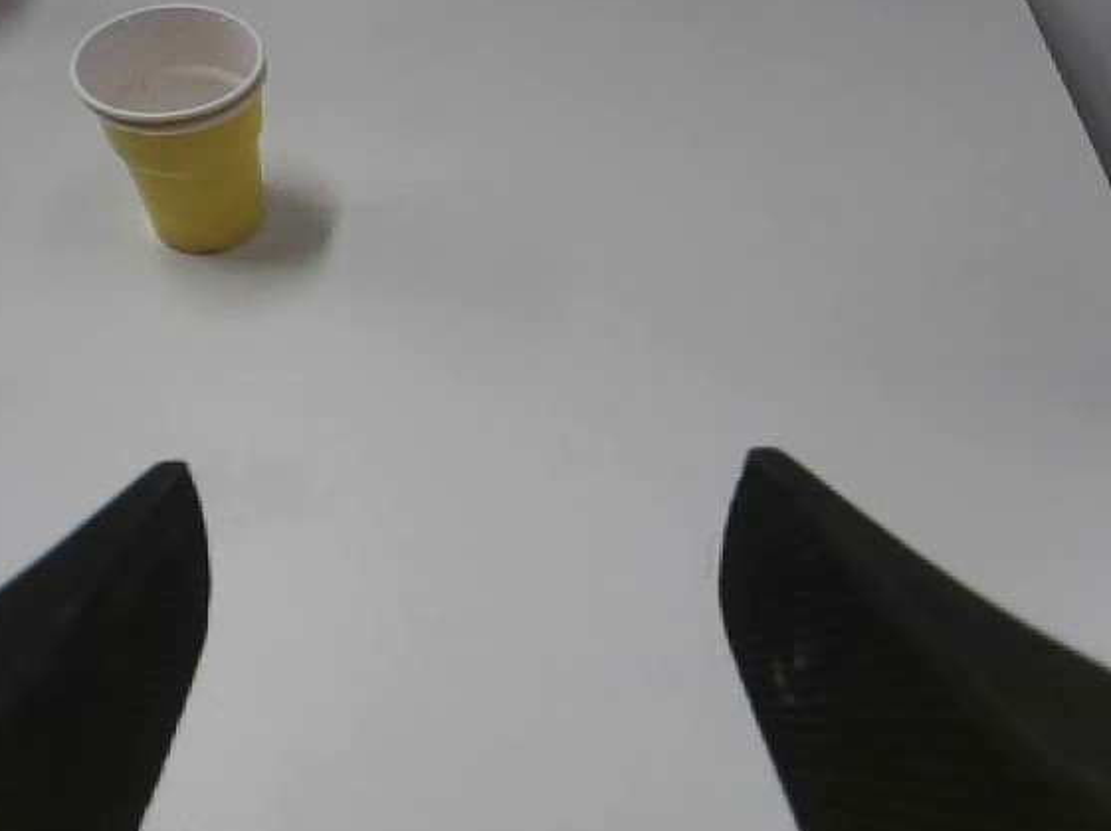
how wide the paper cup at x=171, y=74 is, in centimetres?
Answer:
About 6 cm, judging by the image.
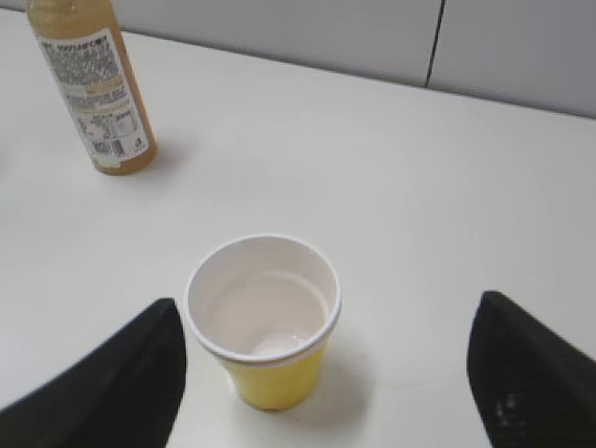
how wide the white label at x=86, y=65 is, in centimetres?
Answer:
About 5 cm, judging by the image.
